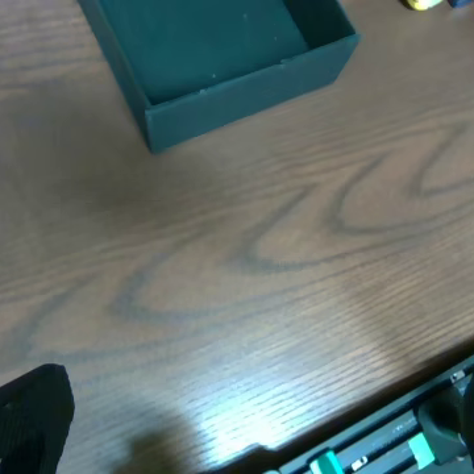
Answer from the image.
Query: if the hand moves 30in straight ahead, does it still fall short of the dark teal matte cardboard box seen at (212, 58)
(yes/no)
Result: no
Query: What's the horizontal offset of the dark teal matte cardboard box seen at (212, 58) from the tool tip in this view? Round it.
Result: Just about 5cm left.
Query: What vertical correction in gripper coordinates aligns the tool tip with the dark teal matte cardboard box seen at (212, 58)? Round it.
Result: The gripper should go 5cm up.
